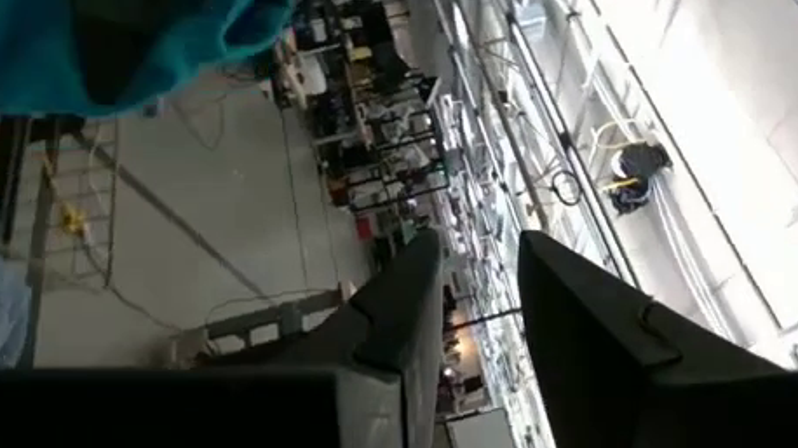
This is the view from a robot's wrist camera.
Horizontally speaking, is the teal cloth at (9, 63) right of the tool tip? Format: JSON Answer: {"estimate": false}
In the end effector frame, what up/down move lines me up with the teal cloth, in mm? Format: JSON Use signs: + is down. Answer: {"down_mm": -9}
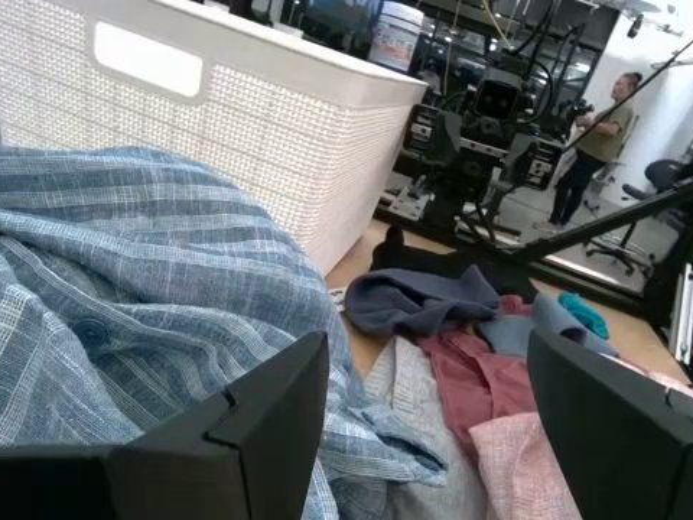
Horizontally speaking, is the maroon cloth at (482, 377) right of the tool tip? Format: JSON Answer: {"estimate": true}
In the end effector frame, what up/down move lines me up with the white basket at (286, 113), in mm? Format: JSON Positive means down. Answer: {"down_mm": -44}
